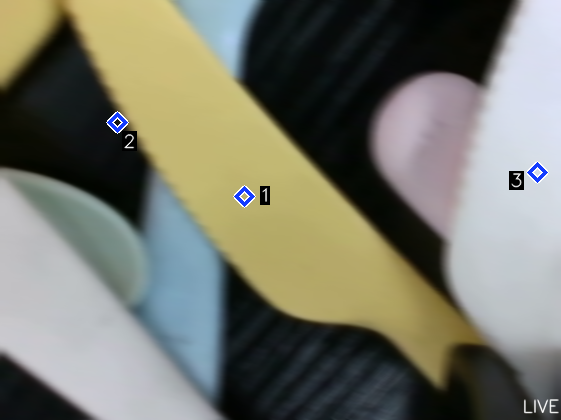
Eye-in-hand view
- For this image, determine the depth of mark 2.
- approximately 11.8 cm
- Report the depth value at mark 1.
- approximately 11.5 cm
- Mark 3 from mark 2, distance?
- approximately 6.9 cm
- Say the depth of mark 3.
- approximately 10.3 cm
